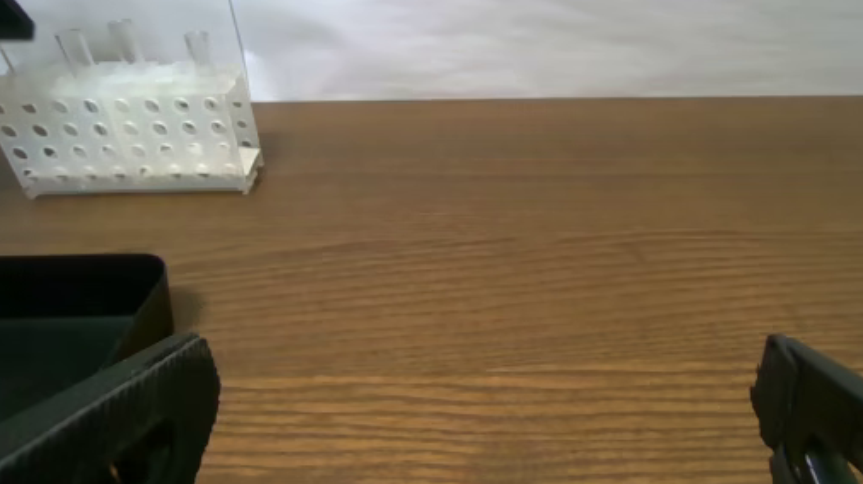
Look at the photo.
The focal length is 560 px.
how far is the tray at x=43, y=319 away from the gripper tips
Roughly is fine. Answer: ~352 mm
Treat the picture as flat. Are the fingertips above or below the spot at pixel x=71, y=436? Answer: above
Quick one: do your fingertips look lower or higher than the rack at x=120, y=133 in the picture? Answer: lower
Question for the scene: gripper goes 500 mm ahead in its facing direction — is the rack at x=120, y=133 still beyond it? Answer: no
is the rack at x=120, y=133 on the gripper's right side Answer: no
